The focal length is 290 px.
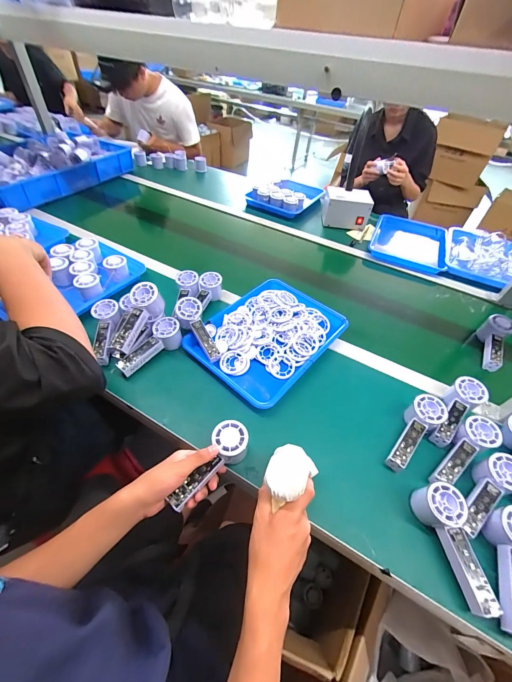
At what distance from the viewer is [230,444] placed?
45.2 centimetres

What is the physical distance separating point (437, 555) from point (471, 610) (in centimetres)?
6.5

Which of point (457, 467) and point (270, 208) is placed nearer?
point (457, 467)

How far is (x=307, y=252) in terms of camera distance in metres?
1.221

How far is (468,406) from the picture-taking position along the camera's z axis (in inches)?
21.73

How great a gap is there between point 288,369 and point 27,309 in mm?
473

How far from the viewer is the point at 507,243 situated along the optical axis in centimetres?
101.1

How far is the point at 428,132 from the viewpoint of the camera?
1.267m

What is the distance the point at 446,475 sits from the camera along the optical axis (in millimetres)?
468

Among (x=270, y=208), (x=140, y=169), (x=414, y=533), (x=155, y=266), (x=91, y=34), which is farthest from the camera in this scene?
(x=140, y=169)

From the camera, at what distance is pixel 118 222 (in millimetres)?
1081

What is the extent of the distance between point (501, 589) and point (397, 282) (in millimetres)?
954

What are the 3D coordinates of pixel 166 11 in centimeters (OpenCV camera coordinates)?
(-14.1, -51.7, 44.7)

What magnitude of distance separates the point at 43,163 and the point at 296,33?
1.138 meters

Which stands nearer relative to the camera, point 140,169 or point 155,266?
point 155,266

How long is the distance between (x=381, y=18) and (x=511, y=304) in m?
0.792

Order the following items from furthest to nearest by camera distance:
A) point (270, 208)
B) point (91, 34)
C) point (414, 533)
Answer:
point (270, 208)
point (91, 34)
point (414, 533)

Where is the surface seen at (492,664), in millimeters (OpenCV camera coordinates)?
(534, 731, 644)

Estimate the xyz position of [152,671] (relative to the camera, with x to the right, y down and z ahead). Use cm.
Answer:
(-10.2, 32.8, 28.3)

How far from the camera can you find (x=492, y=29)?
0.318 metres

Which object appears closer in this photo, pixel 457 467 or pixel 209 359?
pixel 457 467

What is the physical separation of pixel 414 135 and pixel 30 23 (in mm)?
1408

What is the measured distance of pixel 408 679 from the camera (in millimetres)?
721
